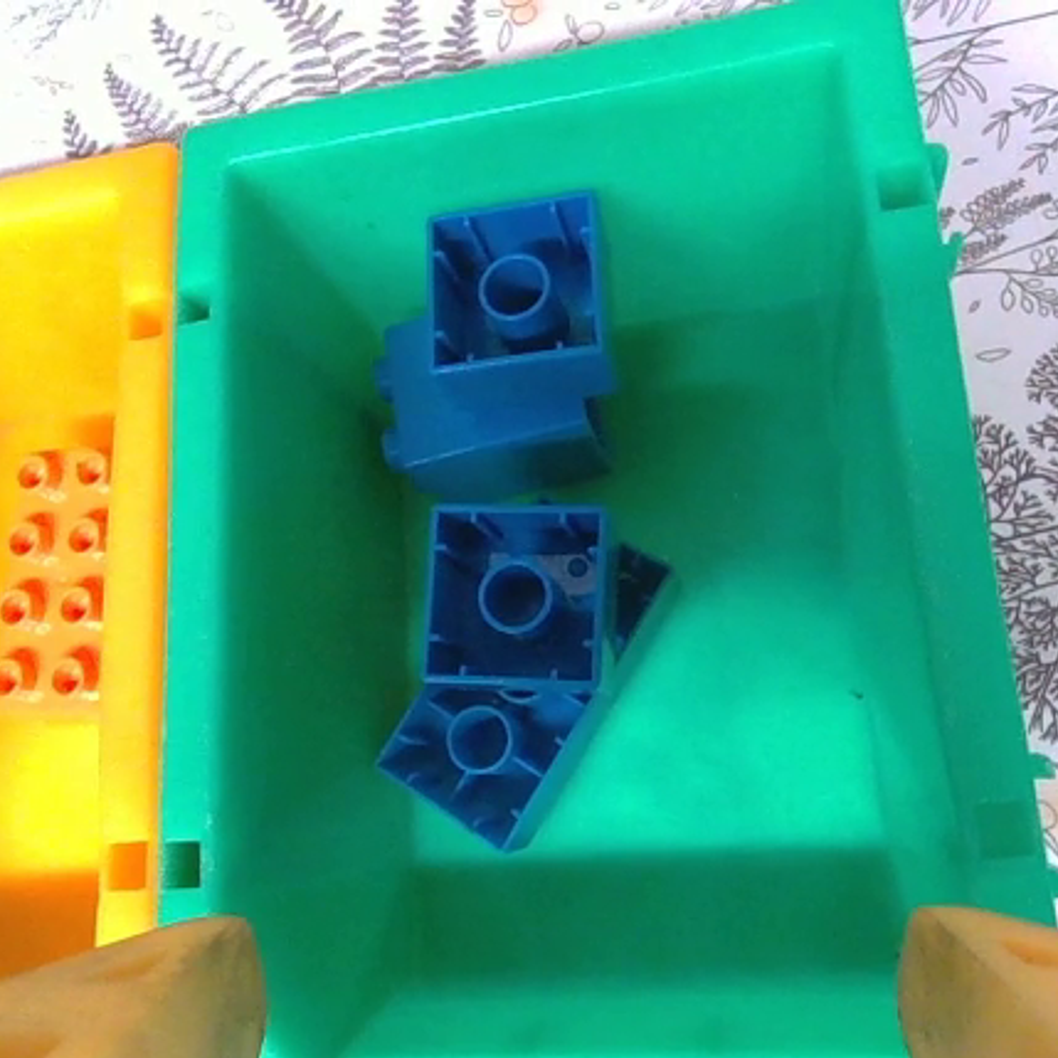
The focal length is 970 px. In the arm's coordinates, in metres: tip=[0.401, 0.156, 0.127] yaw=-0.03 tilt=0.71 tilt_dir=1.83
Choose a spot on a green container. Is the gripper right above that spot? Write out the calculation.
Green container: pixel (933, 494)
Spot straight below the gripper: (701, 885)
Error right in the picture ≈ 0.041 m
Error up in the picture ≈ 0.054 m
Picture right, in the arm's axes = (cos(yaw), sin(yaw)) = (cos(-0.03), sin(-0.03)) = (1.000, -0.030)
Picture up, in the arm's axes = (-sin(yaw), cos(yaw)) = (0.030, 1.000)
Move = error right * picture right + error up * picture up = 0.041 * (1.000, -0.030) + 0.054 * (0.030, 1.000) = (0.043, 0.053) m
New position = tip + move = (0.401, 0.156) + (0.043, 0.053) = (0.444, 0.209) m
Length of the move = sqrt(0.043^2 + 0.053^2) = 0.068 m
Lined up (within 0.02 m)? 0.068 >= 0.02, so no
